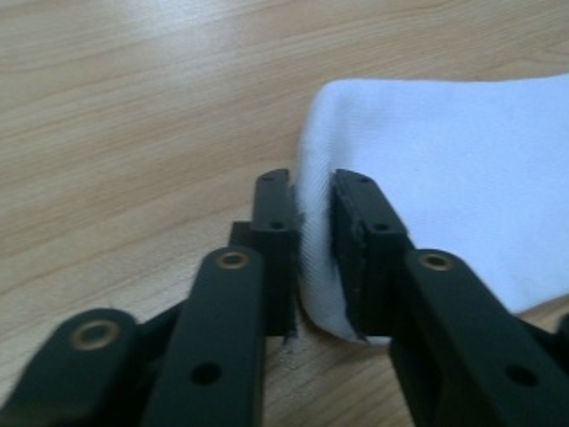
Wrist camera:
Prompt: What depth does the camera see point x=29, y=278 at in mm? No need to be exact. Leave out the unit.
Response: 100

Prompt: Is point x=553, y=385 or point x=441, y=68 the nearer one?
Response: point x=553, y=385

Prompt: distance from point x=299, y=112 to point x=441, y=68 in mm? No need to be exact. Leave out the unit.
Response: 61

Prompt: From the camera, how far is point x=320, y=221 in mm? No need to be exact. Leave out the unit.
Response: 95

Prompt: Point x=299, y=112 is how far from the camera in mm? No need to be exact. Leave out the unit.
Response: 132

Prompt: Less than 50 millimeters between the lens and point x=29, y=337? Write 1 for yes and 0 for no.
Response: 0

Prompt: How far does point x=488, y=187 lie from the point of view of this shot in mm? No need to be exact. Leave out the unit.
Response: 111

